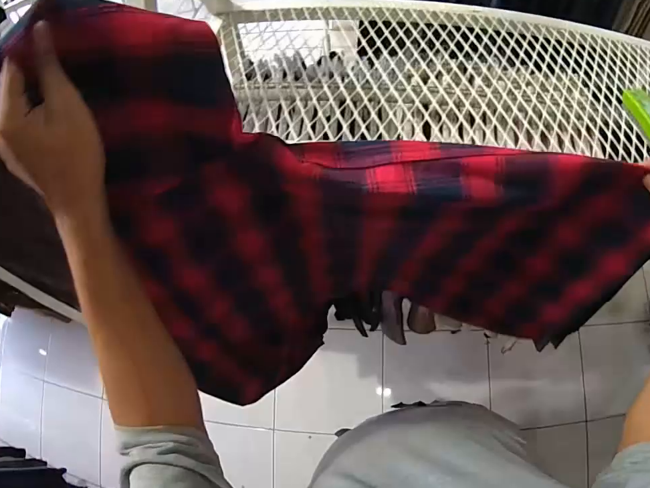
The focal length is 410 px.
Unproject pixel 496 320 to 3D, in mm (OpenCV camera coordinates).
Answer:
(288, 133, 649)

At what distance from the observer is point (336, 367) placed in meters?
1.470

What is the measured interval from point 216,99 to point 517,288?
0.491 meters

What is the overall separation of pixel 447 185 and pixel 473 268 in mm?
312

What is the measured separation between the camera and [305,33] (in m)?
0.661

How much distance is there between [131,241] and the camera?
0.360 m

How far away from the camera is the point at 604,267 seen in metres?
0.426

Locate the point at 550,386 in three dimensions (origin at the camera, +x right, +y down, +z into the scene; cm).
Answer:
(84.7, 57.2, 135.6)

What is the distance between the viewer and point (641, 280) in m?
1.415

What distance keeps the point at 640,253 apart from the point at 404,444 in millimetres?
353

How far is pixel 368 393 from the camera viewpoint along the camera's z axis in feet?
4.797

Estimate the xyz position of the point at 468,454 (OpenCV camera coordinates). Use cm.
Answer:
(11.8, 18.9, 31.4)

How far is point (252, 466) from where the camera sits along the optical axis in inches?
53.19

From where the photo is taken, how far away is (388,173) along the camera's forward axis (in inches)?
12.32

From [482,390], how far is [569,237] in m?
1.157

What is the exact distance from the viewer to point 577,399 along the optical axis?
131.1 cm
